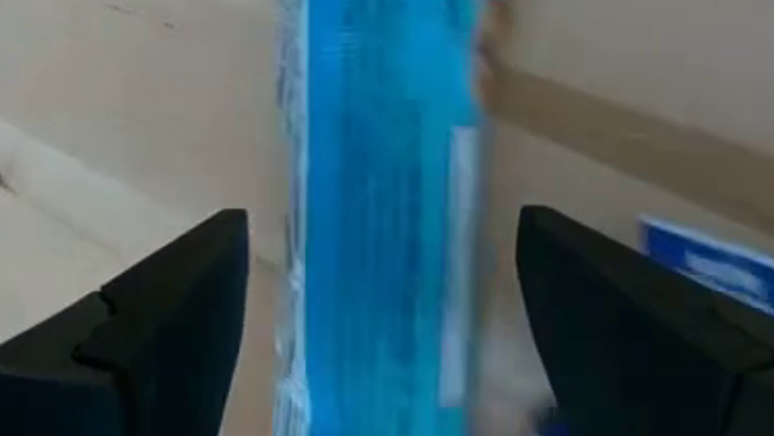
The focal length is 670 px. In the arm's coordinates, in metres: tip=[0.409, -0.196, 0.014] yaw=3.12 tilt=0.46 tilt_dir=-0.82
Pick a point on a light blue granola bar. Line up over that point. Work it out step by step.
Light blue granola bar: pixel (372, 160)
Going straight down, the gripper lands at: (388, 241)
Error right in the image: about -0.002 m
Error up in the image: about 0.014 m
Image right, in the arm's axes = (cos(yaw), sin(yaw)) = (cos(3.12), sin(3.12)) = (-1.000, 0.022)
Image up, in the arm's axes = (-sin(yaw), cos(yaw)) = (-0.022, -1.000)
Move = error right * image right + error up * image up = -0.002 * (-1.000, 0.022) + 0.014 * (-0.022, -1.000) = (0.002, -0.014) m
Goal = tip + move = (0.409, -0.196) + (0.002, -0.014) = (0.411, -0.210) m
Length of the move = sqrt(0.002^2 + (-0.014)^2) = 0.014 m
Lined up before moving (within 0.02 m)? 0.014 < 0.02, so yes
